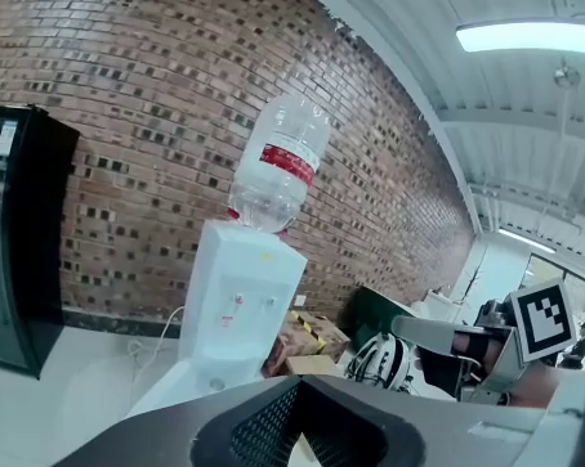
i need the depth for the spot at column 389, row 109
139.3 cm or so.
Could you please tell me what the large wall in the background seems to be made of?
Bricks
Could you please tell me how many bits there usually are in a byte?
Eight bits
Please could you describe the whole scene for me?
The photo shows an indoor space with a tall brick wall and a white ceiling with bright lights. A white water dispenser with a large upturned bottle stands near the middle, with cardboard boxes beside it and a black cabinet at the left edge. Part of a dark gripper is visible at the bottom, and a device with a square black-and-white marker is at the right.
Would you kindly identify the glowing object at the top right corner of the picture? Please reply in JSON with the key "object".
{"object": "ceiling light"}
